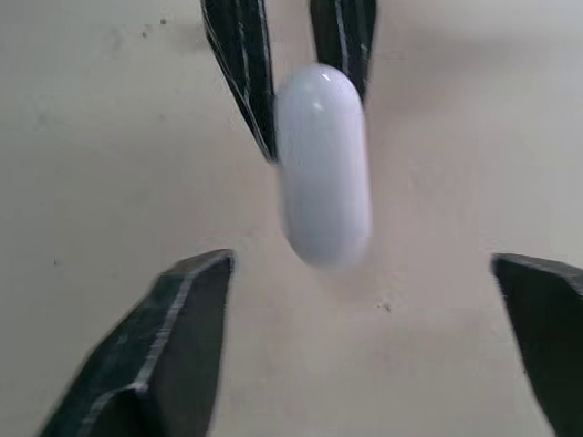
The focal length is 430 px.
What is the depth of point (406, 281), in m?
0.158
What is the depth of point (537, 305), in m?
0.086
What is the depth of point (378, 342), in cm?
14.9
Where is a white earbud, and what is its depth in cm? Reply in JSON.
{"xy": [323, 169], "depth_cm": 10.6}
